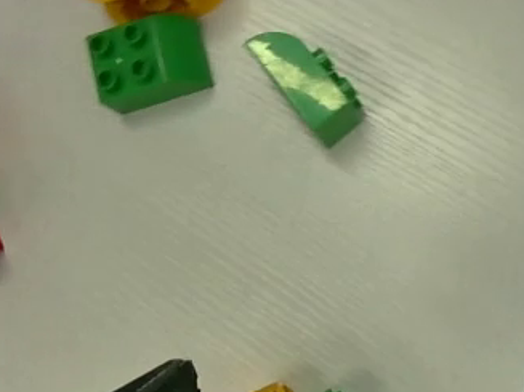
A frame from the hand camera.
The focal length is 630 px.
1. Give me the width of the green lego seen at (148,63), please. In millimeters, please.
Best guess: 49 mm.
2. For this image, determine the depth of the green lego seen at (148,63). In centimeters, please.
About 26.7 cm from the camera.
